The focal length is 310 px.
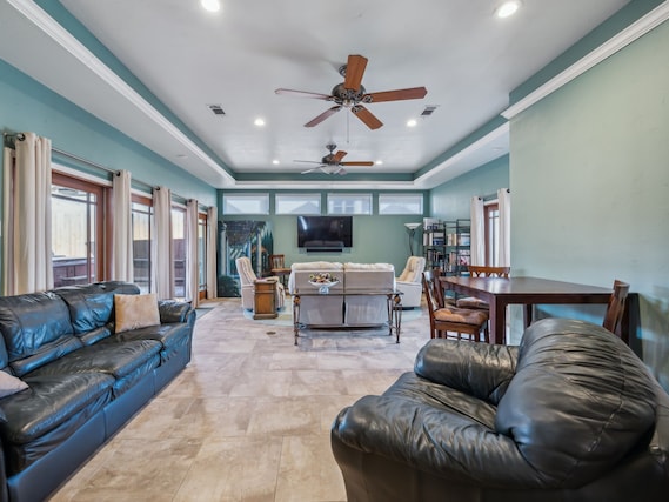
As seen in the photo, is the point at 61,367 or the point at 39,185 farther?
the point at 39,185

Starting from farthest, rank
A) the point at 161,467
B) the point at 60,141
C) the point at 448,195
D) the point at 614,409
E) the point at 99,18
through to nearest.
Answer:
the point at 448,195, the point at 60,141, the point at 99,18, the point at 161,467, the point at 614,409

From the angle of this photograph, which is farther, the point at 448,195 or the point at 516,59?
the point at 448,195

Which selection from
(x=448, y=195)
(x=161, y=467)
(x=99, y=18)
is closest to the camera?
(x=161, y=467)

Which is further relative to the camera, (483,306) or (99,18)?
(483,306)

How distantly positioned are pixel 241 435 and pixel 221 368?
1289mm

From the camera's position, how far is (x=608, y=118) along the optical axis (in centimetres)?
270

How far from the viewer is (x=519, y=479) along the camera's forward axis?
0.87 metres

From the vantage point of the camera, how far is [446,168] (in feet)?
21.1

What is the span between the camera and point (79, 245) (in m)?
3.59

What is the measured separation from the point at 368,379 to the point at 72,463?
2.32 meters

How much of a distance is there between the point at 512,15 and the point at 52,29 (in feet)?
11.4

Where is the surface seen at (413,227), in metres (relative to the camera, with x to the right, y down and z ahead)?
(2.01, -0.61, 8.25)

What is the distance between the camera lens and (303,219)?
27.6 ft

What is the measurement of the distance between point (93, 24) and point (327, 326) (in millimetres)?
4212

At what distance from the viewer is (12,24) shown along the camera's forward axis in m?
2.04

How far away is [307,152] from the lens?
20.7ft

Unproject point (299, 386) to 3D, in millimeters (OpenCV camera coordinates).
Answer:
(-341, 1272, 2948)

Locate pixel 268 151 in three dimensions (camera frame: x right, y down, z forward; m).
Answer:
(-1.32, -1.98, 6.16)

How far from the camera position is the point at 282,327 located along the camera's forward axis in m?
5.00

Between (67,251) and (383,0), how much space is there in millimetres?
3981

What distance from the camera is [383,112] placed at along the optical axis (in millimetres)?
4433

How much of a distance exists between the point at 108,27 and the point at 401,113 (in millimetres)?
3430
